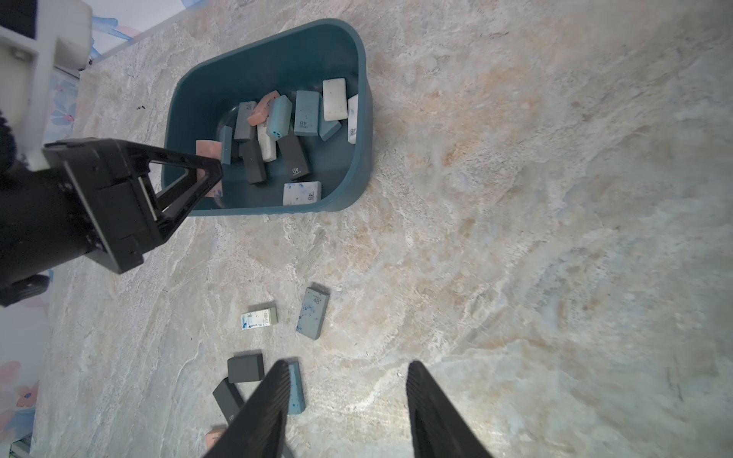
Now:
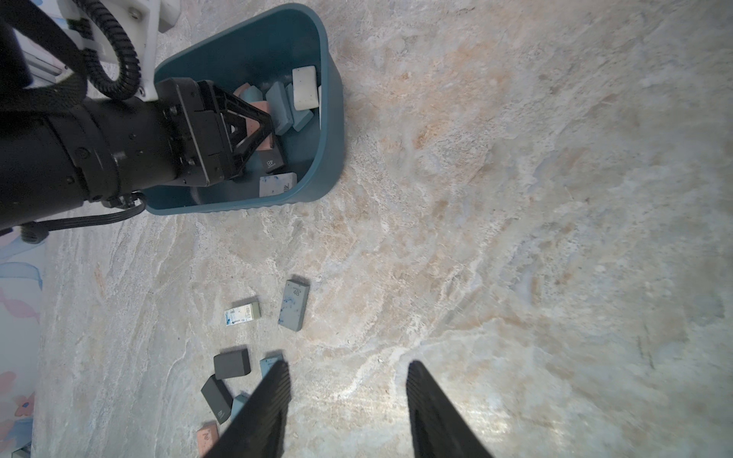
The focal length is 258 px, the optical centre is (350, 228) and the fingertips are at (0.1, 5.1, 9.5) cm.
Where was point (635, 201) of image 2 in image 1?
[667, 232]
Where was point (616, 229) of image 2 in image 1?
[647, 258]
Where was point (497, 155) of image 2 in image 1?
[527, 177]
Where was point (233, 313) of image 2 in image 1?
[251, 317]
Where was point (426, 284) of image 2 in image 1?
[450, 301]
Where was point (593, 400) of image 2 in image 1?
[619, 428]
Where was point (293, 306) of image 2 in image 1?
[313, 314]
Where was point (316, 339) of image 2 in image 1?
[334, 349]
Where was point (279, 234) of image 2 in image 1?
[300, 241]
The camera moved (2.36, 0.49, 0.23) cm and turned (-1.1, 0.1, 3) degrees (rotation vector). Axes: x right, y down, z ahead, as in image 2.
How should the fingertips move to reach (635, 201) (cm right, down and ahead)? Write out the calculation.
Same point in image 1: (667, 232)
Lens distortion: small
With the camera's turn undone = (667, 232) rotated by (1.1, -0.1, -3) degrees = (666, 210)
Disparity in x = 666 − 635 = 31 px
Pixels from centre = 666 − 350 = 316 px
Depth = (focal length × move right − pixels from centre × move ahead) ÷ disparity = (258 × 2.36 − 316 × 0.23) ÷ 31 = (608.88 − 72.68) ÷ 31 = 536.2 ÷ 31 = 17.3 cm
Right of the camera ≈ 19.3 cm
Down from the camera ≈ -1.7 cm
Offset = (right, down, depth) − fingertips = (19.3, -1.7, 17.3) − (0.1, 5.1, 9.5) = (19.2, -6.8, 7.8) cm
If I closed now, would that point be between the fingertips? no
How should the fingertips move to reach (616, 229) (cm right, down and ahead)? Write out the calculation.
Same point in image 1: (647, 258)
Lens distortion: small
With the camera's turn undone = (647, 258) rotated by (1.1, -0.1, -3) degrees = (647, 237)
Disparity in x = 647 − 616 = 31 px
Pixels from centre = 647 − 350 = 297 px
Depth = (focal length × move right − pixels from centre × move ahead) ÷ disparity = (258 × 2.36 − 297 × 0.23) ÷ 31 = (608.88 − 68.31) ÷ 31 = 540.57 ÷ 31 = 17.4 cm
Right of the camera ≈ 18.1 cm
Down from the camera ≈ 0.0 cm
Offset = (right, down, depth) − fingertips = (18.1, 0.0, 17.4) − (0.1, 5.1, 9.5) = (18.0, -5.1, 7.9) cm
If I closed now, would that point be between the fingertips? no
